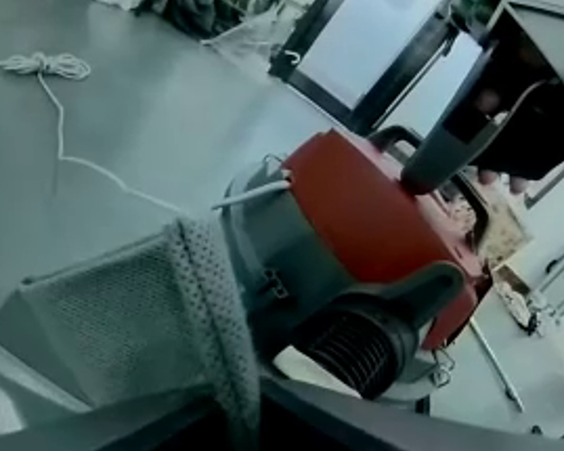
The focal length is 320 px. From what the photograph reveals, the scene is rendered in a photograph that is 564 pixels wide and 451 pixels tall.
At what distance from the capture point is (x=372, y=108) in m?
2.61

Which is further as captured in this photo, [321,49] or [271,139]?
[321,49]

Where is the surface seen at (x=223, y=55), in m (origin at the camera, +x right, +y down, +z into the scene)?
(-0.404, -1.231, 2.118)

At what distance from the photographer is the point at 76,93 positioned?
2.616 feet

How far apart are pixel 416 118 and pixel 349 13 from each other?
1.03 metres

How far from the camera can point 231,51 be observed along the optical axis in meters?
2.12

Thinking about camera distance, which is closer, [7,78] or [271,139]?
[7,78]

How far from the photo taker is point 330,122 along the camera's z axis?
2.51 metres

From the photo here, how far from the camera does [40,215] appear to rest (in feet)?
1.61

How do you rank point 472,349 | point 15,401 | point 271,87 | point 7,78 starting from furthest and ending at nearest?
1. point 271,87
2. point 472,349
3. point 7,78
4. point 15,401

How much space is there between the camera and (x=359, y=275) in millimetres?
219

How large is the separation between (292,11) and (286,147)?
1.61m

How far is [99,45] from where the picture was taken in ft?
3.66

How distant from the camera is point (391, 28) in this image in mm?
2257

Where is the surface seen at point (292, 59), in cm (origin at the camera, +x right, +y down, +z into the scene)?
(9.5, -124.5, 225.2)

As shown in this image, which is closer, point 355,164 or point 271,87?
point 355,164

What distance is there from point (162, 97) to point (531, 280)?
3.83m

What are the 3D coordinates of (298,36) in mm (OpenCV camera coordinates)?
(157, -1511, 2355)

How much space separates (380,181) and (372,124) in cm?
270.0

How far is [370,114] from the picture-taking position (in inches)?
103.95

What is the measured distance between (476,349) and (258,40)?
2.29 meters

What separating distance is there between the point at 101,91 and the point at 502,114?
106.9 cm

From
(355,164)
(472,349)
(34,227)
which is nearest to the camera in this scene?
(355,164)
